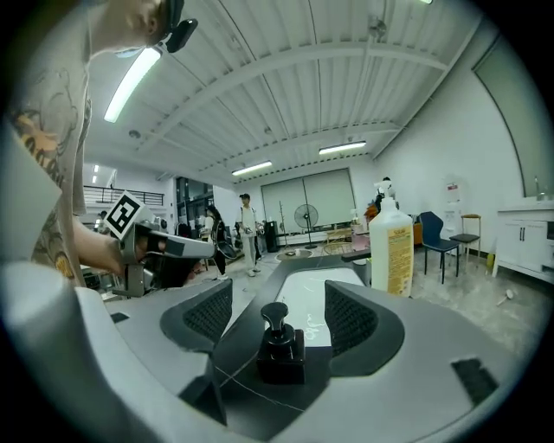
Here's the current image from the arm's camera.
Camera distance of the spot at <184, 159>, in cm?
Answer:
About 278.1 cm
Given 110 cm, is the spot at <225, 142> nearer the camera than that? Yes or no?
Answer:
No
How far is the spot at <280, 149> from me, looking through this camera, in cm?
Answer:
About 299.7 cm
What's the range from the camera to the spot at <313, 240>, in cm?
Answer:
About 424.5 cm
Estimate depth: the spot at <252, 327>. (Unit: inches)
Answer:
About 11.0 in
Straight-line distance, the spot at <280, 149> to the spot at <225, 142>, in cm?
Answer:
About 130.1 cm
